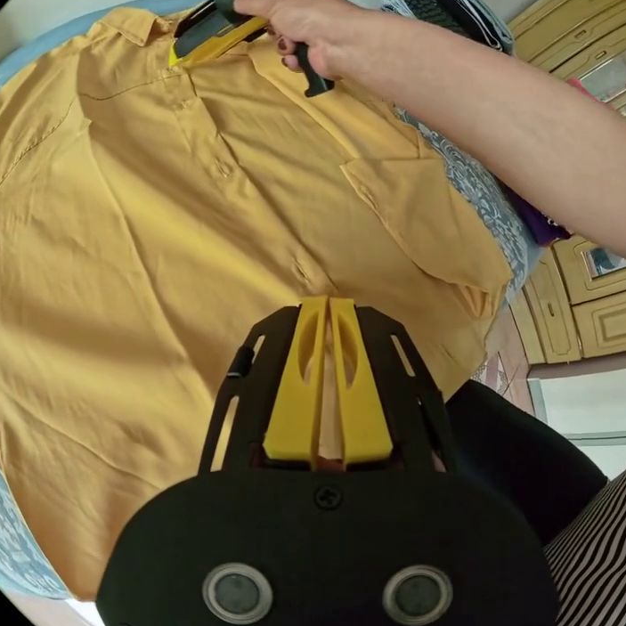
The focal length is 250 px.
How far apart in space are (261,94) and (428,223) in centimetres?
27.4

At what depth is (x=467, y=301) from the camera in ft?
0.88

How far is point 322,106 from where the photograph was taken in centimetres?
27.0

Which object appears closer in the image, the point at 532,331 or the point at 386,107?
the point at 386,107

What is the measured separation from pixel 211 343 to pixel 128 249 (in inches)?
4.08

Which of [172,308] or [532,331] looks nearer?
[172,308]

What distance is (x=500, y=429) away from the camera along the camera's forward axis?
0.23m

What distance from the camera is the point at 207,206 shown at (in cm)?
19.5

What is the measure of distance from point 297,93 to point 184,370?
1.183 ft

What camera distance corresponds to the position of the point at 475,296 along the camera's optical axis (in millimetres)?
272

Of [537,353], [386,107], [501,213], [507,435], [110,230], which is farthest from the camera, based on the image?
[537,353]

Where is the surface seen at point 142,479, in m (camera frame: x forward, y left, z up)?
(0.130, 0.122, -0.117)

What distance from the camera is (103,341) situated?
14.7 cm

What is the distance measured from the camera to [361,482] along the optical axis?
0.164ft

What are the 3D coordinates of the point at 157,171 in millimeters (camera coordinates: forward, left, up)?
(184, 146, 129)

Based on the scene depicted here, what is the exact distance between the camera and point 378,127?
291 millimetres

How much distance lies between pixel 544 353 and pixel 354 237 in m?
1.87

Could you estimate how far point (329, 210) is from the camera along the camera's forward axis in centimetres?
23.5

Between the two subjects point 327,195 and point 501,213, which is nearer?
point 327,195

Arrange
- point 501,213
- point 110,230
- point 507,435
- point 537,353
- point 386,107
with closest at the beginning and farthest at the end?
point 110,230 < point 507,435 < point 386,107 < point 501,213 < point 537,353

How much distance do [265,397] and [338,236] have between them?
0.19 m

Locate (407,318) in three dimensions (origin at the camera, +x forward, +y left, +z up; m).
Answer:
(0.235, -0.093, -0.005)

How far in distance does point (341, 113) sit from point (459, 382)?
14.64 inches
